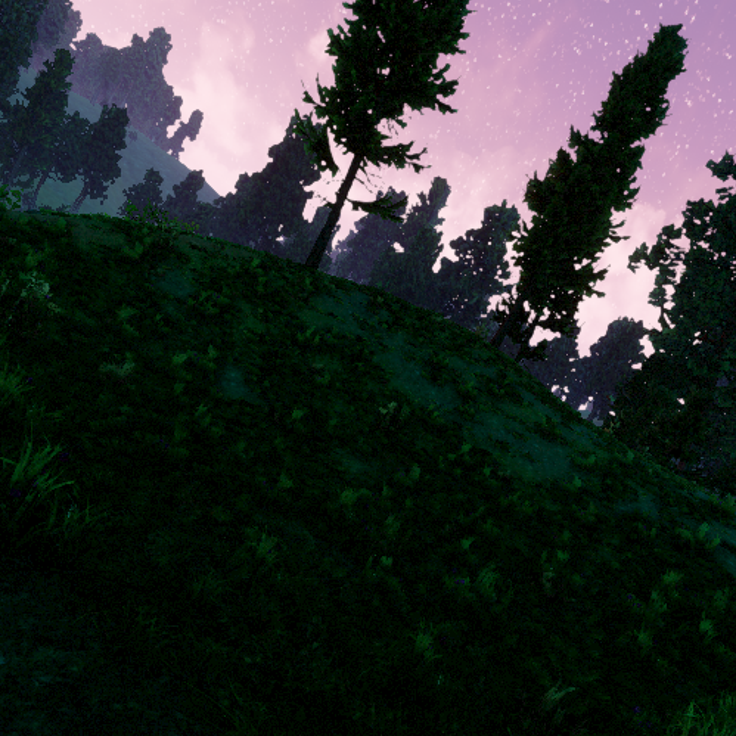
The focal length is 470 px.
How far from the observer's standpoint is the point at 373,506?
20.5ft

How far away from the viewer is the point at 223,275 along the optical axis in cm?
1335

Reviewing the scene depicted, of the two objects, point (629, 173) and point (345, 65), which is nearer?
point (345, 65)

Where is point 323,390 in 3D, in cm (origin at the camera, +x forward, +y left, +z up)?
(1069, 99, -53)

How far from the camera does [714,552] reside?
8714 millimetres

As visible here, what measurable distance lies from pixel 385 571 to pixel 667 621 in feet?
14.2

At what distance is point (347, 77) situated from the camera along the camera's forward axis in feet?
55.0

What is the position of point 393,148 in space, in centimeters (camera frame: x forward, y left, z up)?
(1860, -99, 838)

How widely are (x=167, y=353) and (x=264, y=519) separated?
5.70 m

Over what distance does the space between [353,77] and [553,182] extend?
10.4 metres

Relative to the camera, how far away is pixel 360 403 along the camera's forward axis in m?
10.8

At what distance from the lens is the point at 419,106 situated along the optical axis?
1892 centimetres

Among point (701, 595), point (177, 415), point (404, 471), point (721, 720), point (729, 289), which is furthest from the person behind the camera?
point (729, 289)

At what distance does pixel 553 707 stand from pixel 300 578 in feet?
5.57

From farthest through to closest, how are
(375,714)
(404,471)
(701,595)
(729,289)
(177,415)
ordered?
(729,289) > (404,471) > (701,595) > (177,415) > (375,714)

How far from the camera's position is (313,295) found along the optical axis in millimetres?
14490

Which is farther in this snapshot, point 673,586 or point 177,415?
point 673,586

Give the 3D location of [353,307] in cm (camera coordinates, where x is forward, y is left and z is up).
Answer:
(1462, 44, 181)

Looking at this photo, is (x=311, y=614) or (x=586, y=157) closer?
(x=311, y=614)

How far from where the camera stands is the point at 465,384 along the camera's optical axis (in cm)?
1329

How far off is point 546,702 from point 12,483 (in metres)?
2.99

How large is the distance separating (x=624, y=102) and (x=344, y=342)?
56.2ft

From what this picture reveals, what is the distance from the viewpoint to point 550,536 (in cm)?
735
